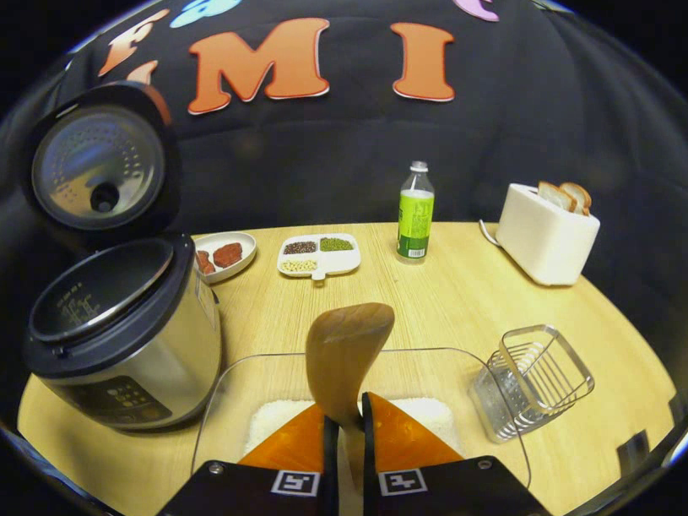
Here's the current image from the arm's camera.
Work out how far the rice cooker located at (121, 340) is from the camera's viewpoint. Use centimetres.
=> 13.1 centimetres
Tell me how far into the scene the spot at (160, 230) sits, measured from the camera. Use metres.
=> 0.279 metres
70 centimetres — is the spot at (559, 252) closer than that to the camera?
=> yes
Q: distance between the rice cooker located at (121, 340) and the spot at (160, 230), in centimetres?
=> 19.5 centimetres
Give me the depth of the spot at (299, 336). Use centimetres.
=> 33.0 centimetres
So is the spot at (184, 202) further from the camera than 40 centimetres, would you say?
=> yes
